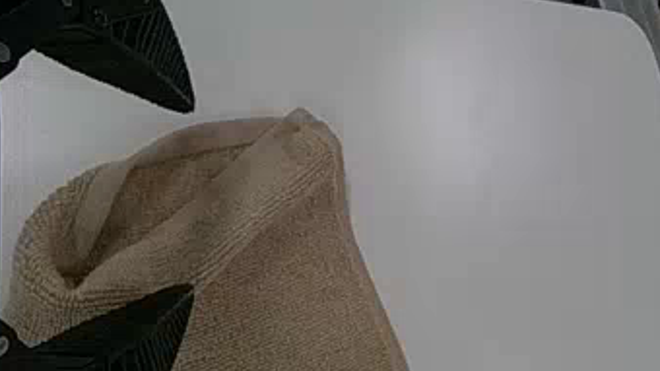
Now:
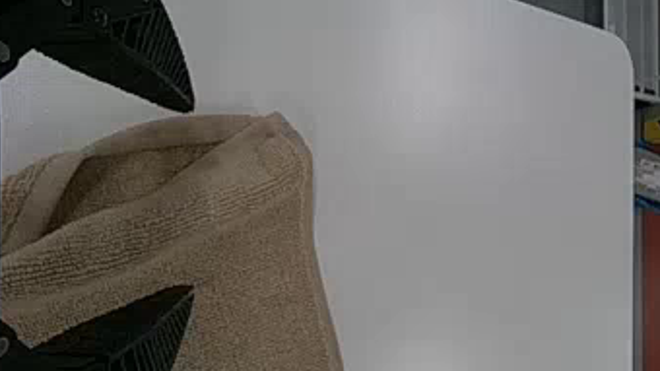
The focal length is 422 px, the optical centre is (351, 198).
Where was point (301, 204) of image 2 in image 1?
[336, 194]
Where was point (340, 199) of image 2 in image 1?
[374, 190]
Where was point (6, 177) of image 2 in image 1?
[56, 190]
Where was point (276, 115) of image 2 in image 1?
[299, 110]
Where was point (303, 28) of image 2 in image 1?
[314, 39]
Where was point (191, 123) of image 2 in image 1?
[218, 127]
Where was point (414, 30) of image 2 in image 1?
[418, 30]
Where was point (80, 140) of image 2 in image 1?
[121, 155]
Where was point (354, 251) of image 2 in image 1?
[398, 241]
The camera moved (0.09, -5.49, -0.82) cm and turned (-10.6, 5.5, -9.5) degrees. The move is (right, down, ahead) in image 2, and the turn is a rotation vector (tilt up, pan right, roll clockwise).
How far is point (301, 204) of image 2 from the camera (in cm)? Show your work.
In image 1: (336, 194)
Lens distortion: small
Without the rotation = (336, 194) rotated by (10.6, -5.5, 9.5) degrees = (302, 109)
Parallax in y = 109 − 204 = -95 px
Pixels from centre = 109 − 198 = -89 px
Depth = (focal length × move down − pixels from centre × move ahead) ÷ parallax = (422 × (-5.49) − (-89) × (-0.82)) ÷ (-95) = (-2316.78 − 72.98) ÷ (-95) = -2389.76 ÷ (-95) = 25.2 cm
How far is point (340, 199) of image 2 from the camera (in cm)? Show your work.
In image 1: (374, 190)
Lens distortion: small
Without the rotation = (374, 190) rotated by (10.6, -5.5, 9.5) degrees = (341, 112)
Parallax in y = 112 − 199 = -87 px
Pixels from centre = 112 − 198 = -86 px
Depth = (focal length × move down − pixels from centre × move ahead) ÷ parallax = (422 × (-5.49) − (-86) × (-0.82)) ÷ (-87) = (-2316.78 − 70.52) ÷ (-87) = -2387.3 ÷ (-87) = 27.4 cm
